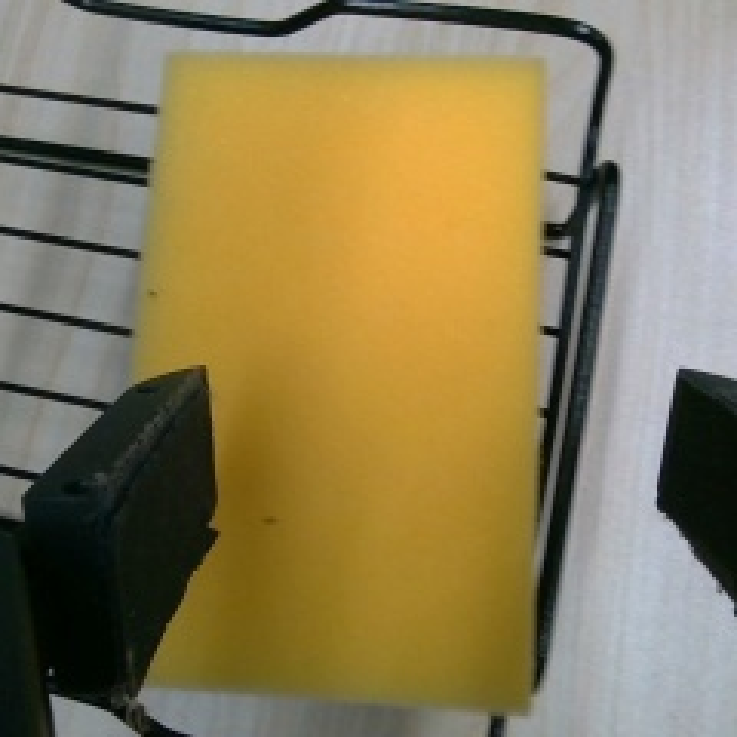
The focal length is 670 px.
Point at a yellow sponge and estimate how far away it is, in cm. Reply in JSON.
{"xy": [342, 256], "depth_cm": 11.5}
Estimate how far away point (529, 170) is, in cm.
11.6
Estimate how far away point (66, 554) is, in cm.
6.6
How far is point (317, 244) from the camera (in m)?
0.115
